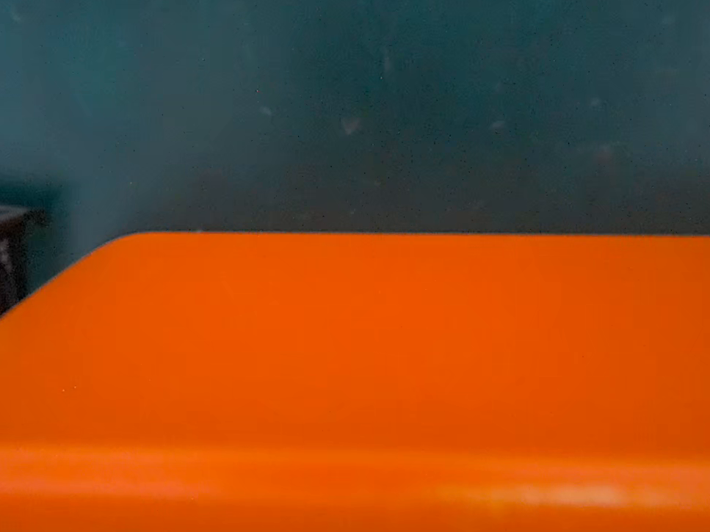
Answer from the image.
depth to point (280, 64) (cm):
7.3
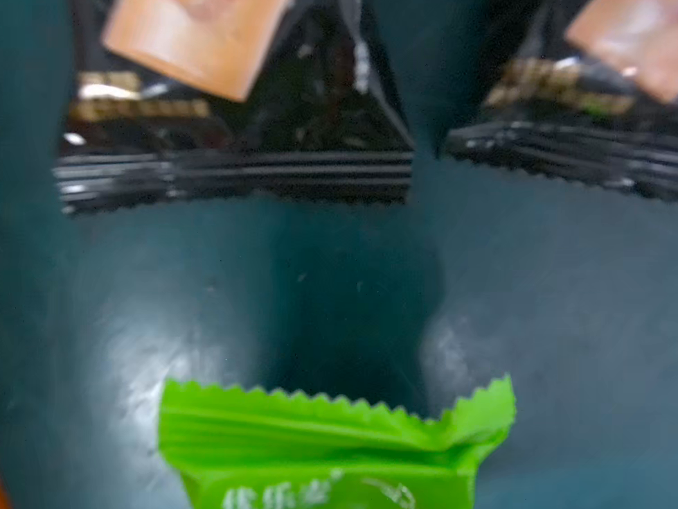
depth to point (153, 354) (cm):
9.0
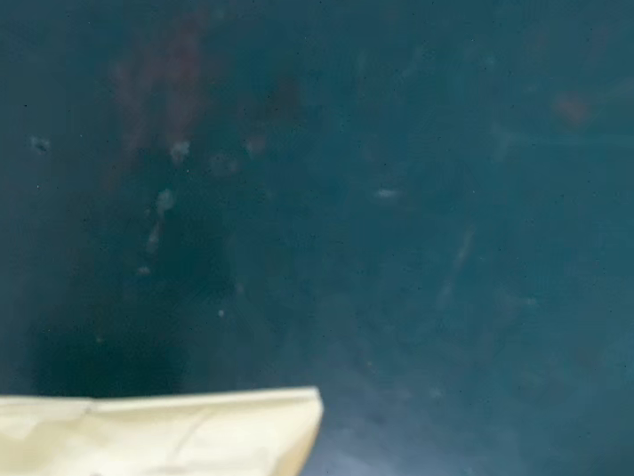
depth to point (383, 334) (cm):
10.0
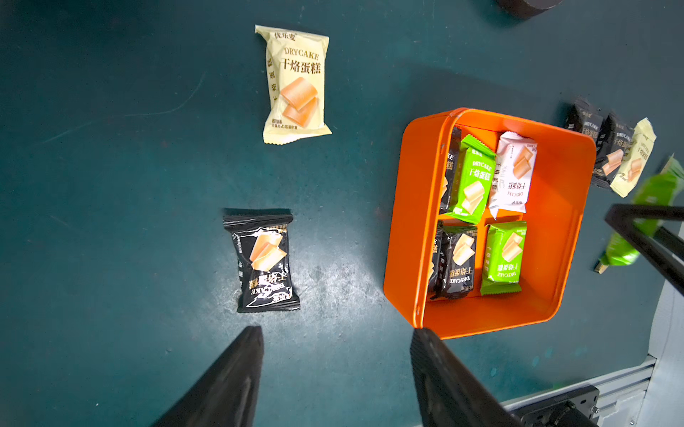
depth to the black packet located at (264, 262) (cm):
19.0
